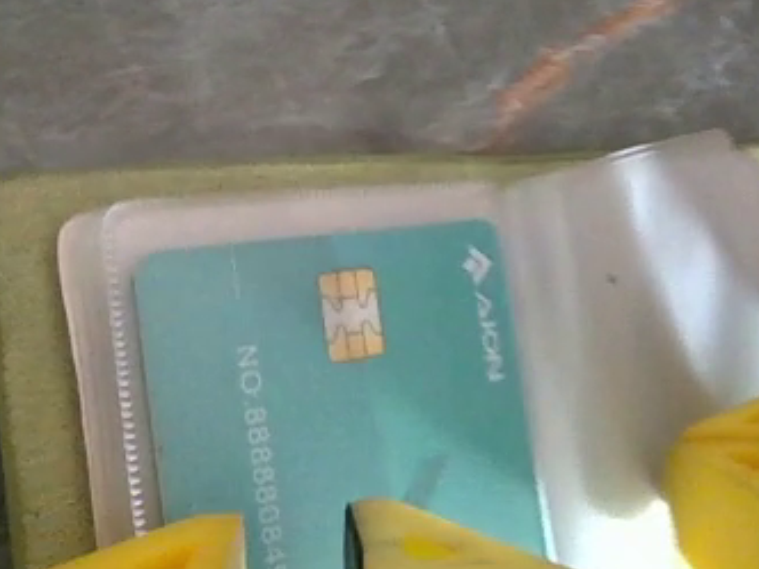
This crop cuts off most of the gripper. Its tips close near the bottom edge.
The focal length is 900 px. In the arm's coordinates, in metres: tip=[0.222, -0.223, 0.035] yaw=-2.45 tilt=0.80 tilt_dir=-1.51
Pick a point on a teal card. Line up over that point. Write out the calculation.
Teal card: pixel (318, 355)
Going straight down, the gripper lands at: (245, 535)
Offset right in the picture: about 0.011 m
Offset up in the picture: about 0.021 m
Picture right, in the arm's axes = (cos(yaw), sin(yaw)) = (cos(-2.45), sin(-2.45)) = (-0.770, -0.638)
Picture up, in the arm's axes = (-sin(yaw), cos(yaw)) = (0.638, -0.770)
Move = offset right * picture right + offset up * picture up = 0.011 * (-0.770, -0.638) + 0.021 * (0.638, -0.770) = (0.005, -0.023) m
New position = tip + move = (0.222, -0.223) + (0.005, -0.023) = (0.227, -0.246) m
Length of the move = sqrt(0.005^2 + (-0.023)^2) = 0.024 m
Lined up already (within 0.02 m)? 0.024 >= 0.02, so no
